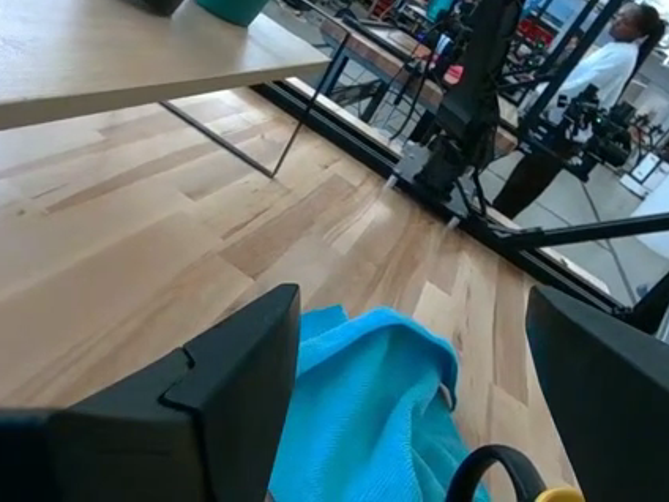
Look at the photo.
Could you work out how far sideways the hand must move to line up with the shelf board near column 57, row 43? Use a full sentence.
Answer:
The arm's lateral step to align the jaws with the shelf board near column 57, row 43 is 159 mm to the left.
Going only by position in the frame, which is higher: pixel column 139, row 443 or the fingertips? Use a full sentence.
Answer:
In the frame, the fingertips appear higher than pixel column 139, row 443.
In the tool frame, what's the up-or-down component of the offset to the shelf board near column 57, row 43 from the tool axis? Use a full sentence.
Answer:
Looking through the wrist camera, the vertical separation between the gripper's forward line and the shelf board near column 57, row 43 is 53 mm up.
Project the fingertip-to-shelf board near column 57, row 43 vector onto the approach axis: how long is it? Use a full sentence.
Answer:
Counting only the direction the gripper points, the shelf board near column 57, row 43 is ahead of the jaw tips by 153 mm.
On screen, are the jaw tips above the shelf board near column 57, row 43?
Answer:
No.
